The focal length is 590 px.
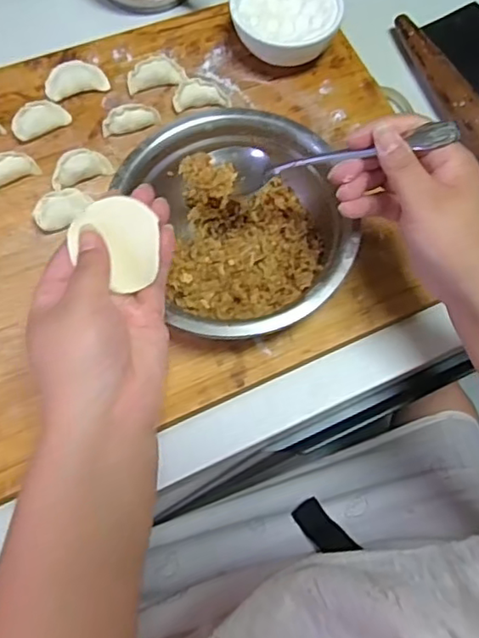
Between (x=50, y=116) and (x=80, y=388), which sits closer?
(x=80, y=388)

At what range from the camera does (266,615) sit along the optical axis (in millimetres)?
391

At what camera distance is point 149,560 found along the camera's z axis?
68.6 centimetres

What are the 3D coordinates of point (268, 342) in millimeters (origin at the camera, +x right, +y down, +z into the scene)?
(24, 13, 439)

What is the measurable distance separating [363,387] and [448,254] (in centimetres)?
16.3

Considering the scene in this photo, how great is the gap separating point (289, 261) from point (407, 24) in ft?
0.951

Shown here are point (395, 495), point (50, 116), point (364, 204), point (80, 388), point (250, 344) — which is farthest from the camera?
point (395, 495)

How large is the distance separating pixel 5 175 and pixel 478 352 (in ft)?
1.236

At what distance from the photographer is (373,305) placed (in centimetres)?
44.5

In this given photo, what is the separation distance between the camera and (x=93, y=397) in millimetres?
307

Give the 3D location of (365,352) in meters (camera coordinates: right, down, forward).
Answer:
(0.100, 0.022, 0.456)

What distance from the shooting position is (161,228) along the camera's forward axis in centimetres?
34.5

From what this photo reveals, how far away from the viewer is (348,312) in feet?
1.455

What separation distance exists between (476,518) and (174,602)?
0.322m

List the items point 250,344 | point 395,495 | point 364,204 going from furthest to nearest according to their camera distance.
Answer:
point 395,495
point 250,344
point 364,204

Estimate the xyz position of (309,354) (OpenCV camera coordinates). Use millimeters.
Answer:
(54, 22, 436)

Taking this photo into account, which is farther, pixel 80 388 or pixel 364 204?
pixel 364 204

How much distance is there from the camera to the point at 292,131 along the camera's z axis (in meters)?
0.423

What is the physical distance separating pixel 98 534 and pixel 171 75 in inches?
14.67

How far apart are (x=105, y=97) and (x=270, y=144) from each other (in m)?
0.170

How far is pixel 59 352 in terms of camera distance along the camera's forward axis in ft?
1.030

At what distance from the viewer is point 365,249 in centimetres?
44.7
